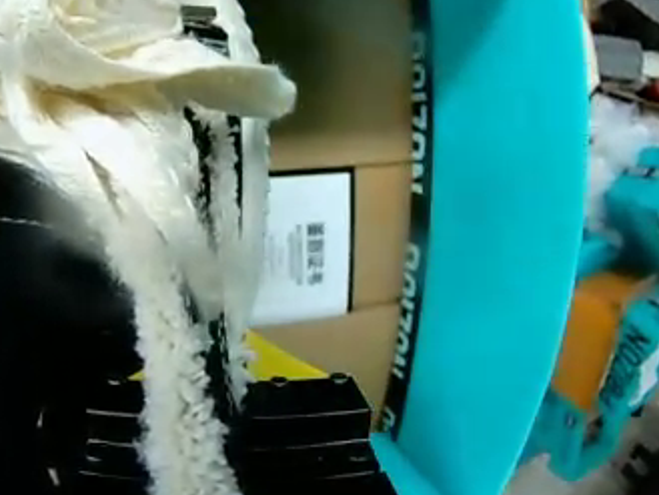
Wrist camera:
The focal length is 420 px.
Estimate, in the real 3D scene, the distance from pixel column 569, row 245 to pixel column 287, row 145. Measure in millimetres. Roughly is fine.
192 mm.
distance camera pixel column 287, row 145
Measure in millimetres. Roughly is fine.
283 mm.
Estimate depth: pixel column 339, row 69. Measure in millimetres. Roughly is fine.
278 mm.
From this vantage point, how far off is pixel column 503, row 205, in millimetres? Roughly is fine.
232 mm.
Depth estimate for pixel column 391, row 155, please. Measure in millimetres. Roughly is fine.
307 mm.
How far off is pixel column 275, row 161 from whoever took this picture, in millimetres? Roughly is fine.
284 mm.
